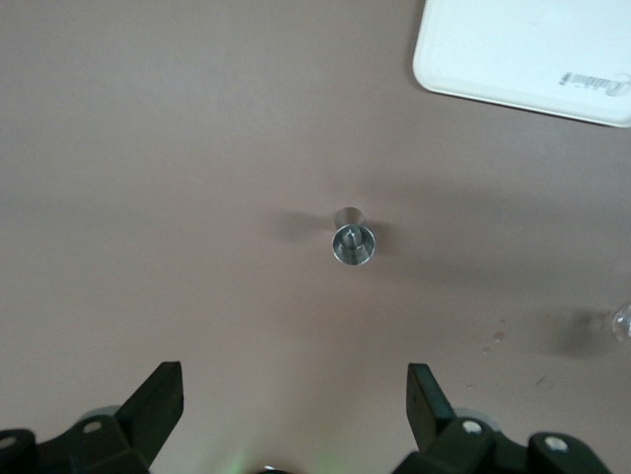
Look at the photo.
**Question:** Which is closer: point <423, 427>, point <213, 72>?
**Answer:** point <423, 427>

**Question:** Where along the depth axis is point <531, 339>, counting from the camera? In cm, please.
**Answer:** 57.8 centimetres

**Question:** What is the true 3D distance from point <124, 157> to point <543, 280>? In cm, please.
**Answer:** 61.6 centimetres

